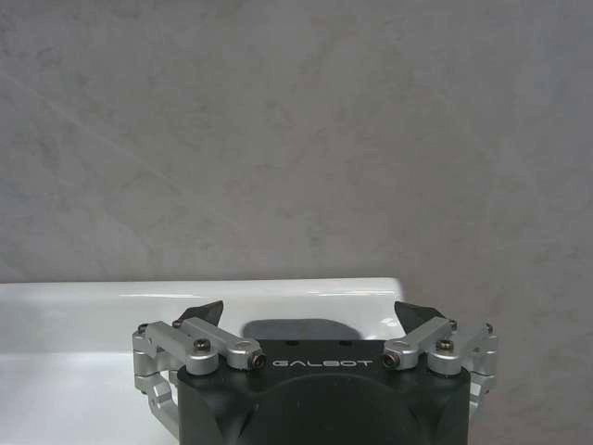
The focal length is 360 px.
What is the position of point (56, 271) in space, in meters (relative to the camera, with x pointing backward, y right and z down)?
(-0.304, -0.199, 0.039)

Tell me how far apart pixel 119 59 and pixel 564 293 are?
40.5 centimetres

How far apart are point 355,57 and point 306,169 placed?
3.17 inches

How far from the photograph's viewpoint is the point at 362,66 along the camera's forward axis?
9.08 inches

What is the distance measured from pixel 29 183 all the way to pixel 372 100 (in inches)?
10.13

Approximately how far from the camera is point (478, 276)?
0.312m

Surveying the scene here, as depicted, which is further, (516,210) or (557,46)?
(516,210)

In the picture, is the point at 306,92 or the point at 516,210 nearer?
the point at 306,92

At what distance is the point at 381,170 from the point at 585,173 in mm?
156

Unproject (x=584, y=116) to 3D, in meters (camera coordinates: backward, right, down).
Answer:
(-0.248, 0.203, -0.075)

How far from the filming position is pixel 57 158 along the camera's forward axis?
0.260 metres

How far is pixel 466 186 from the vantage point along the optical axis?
271 mm

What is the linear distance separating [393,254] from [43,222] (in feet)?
0.927

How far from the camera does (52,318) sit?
0.297 m

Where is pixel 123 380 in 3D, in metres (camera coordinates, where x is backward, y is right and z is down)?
(-0.284, -0.133, 0.123)

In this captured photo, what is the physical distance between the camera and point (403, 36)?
0.729 feet

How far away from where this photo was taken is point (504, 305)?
0.329m

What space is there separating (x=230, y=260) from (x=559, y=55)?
27.1 centimetres

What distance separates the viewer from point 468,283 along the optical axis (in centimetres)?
31.5

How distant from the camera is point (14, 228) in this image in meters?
0.287
